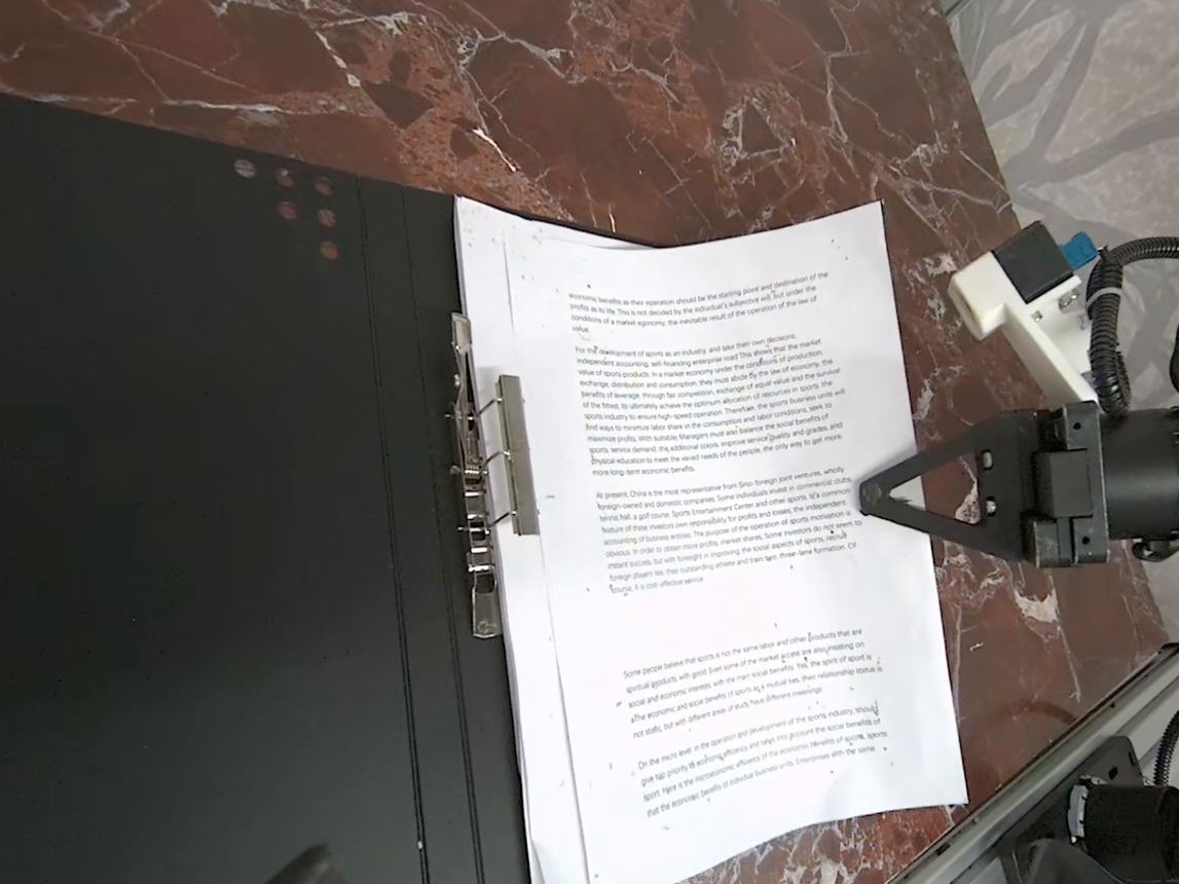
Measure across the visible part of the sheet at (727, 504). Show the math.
Physical size ≈ 31.2 cm
Edges: (690, 247), (776, 835)
Size in pixels = √((776 - 690)² + (835 - 247)²) = 594 px
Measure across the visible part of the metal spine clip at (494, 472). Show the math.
Physical size ≈ 3.4 cm
Edges: (456, 477), (530, 468)
Size in pixels = √((530 - 456)² + (477 - 468)²) = 75 px
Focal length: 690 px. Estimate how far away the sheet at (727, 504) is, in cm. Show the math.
Distance from the camera = focal length · physical size / size in pixels = 690 · 31.2 / 594 = 36.2 cm
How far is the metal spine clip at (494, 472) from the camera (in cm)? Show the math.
Distance from the camera = focal length · physical size / size in pixels = 690 · 3.4 / 75 = 31.3 cm
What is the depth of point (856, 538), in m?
0.39
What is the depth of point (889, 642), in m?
0.40
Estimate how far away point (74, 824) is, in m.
0.21
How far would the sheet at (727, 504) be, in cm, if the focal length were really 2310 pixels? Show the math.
Distance from the camera = focal length · physical size / size in pixels = 2310 · 31.2 / 594 = 121.3 cm
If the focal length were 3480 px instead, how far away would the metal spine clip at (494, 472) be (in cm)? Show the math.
Distance from the camera = focal length · physical size / size in pixels = 3480 · 3.4 / 75 = 157.8 cm
